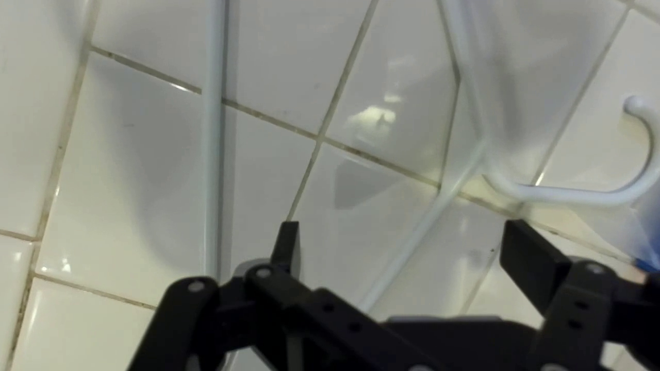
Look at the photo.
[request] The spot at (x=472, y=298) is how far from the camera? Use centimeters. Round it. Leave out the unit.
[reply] 21
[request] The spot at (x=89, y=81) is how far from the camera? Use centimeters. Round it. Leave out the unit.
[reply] 16
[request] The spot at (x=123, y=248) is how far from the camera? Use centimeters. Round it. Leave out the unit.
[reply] 18
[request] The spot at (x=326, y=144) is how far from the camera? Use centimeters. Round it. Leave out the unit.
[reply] 18
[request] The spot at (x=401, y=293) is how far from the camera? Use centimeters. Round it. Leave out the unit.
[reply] 20
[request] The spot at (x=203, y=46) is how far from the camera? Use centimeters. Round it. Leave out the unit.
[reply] 16
